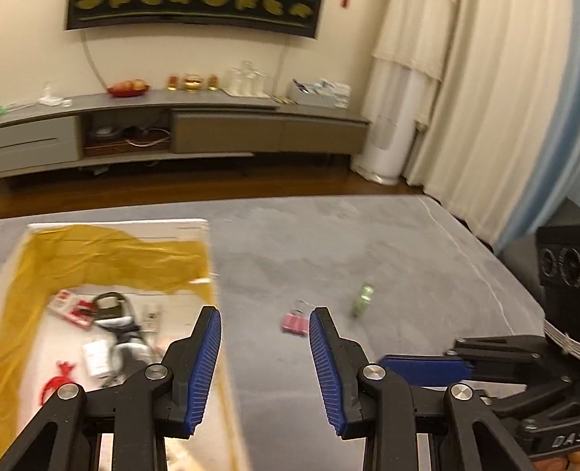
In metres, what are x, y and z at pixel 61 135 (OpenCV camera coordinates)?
(-1.063, -0.482, 1.063)

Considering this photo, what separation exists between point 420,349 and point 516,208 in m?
1.54

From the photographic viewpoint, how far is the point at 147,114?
1474 mm

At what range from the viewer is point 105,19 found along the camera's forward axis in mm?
990

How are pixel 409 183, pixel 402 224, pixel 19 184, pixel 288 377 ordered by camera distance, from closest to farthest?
pixel 288 377 < pixel 402 224 < pixel 19 184 < pixel 409 183

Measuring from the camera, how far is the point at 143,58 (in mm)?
1298

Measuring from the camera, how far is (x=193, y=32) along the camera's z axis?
4.357 feet

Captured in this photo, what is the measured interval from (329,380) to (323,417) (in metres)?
0.25

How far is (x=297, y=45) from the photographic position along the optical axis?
5.314 feet

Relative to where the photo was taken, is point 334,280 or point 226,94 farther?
point 226,94

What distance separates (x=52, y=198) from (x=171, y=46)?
1040mm

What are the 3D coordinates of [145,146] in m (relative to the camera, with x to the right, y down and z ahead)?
(-0.713, -0.451, 1.336)

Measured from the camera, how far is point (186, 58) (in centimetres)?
140.7

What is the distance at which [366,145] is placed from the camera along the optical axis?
1.90m

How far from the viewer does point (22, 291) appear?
22.9 centimetres

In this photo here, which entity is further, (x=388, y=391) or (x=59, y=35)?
(x=59, y=35)

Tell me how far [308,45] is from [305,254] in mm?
1684

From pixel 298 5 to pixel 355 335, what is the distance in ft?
5.71

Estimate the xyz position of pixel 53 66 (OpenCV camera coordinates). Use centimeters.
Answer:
(-125.1, -93.0, 105.5)

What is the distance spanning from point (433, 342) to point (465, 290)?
18.3 centimetres

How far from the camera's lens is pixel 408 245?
0.60 meters

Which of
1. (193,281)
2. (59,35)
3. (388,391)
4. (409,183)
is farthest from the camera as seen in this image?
(409,183)

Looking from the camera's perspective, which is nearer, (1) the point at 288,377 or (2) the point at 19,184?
(1) the point at 288,377
